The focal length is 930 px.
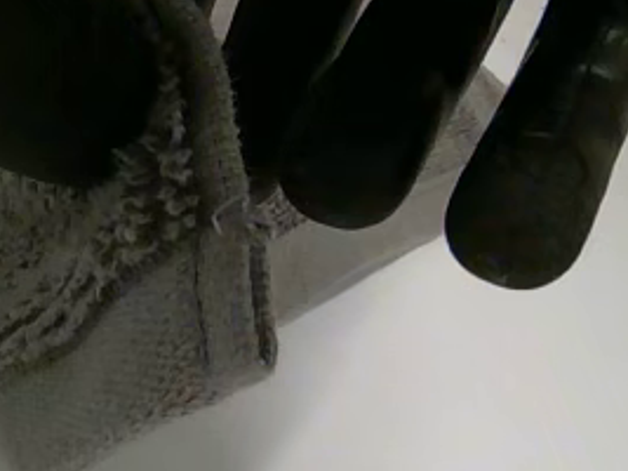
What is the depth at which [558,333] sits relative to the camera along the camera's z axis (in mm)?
345

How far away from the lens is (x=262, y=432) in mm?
207

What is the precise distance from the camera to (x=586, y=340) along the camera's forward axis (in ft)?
1.173

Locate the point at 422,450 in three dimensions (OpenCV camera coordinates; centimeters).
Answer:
(2.8, 5.7, 24.6)

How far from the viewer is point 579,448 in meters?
0.307

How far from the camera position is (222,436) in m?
0.198

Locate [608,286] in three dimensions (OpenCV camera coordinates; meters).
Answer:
(0.124, 0.022, 0.407)

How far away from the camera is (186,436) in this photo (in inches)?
7.54

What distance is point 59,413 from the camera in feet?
0.474

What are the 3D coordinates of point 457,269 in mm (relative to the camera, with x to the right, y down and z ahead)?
(47, 12, 316)

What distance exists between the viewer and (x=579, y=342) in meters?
0.351

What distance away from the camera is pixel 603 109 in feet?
0.373
